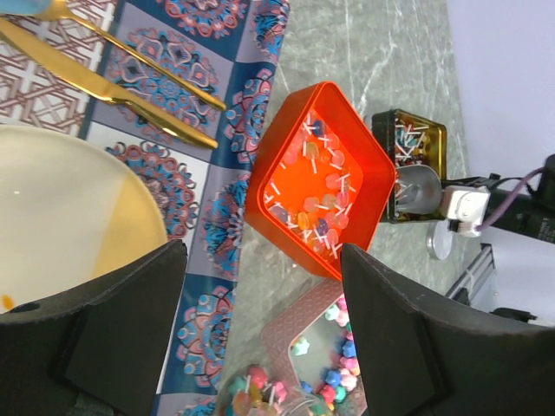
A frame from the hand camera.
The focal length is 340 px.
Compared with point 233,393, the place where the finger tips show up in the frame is higher.
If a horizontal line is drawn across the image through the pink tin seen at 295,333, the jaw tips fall above it.
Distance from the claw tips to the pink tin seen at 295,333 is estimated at 26 cm.
